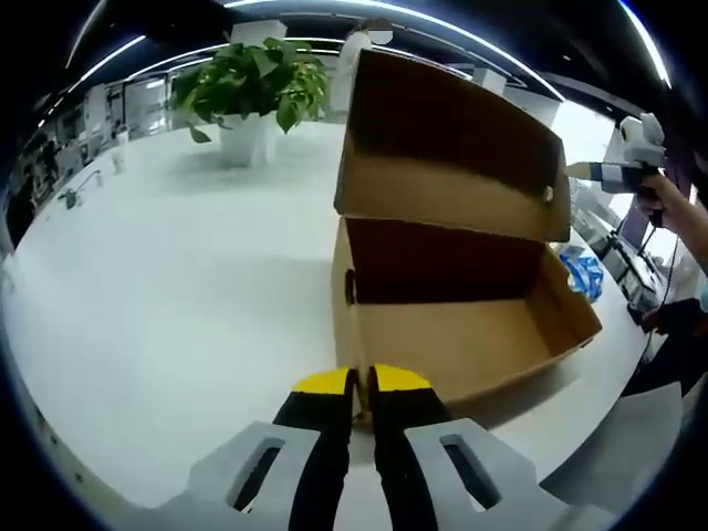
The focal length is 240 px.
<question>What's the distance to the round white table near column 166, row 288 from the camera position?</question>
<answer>0.20 meters</answer>
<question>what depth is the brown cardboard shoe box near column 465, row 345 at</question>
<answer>0.22 meters</answer>
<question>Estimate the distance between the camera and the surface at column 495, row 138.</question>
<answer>0.20 meters</answer>
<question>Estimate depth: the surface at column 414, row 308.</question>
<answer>0.24 meters</answer>
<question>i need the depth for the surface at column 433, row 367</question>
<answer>0.19 meters</answer>
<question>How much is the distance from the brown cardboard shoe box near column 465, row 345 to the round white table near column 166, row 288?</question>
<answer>0.34 meters</answer>
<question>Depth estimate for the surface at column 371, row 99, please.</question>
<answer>0.17 meters</answer>
